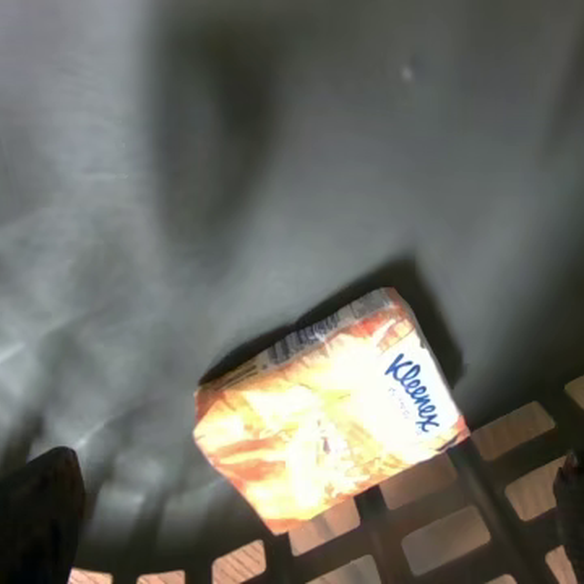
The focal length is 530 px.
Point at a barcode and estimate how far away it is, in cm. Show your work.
Pixel: (313, 333)
Edges: (270, 356), (339, 320)
Span in the image = √((339 − 270)² + (356 − 320)²) = 78 px
True span ≈ 2.4 cm
Depth = focal length × true span ÷ span in the image = 530 × 2.4 ÷ 78 = 16.3 cm
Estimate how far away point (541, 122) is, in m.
0.16
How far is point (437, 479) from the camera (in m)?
0.17
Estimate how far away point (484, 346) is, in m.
0.19
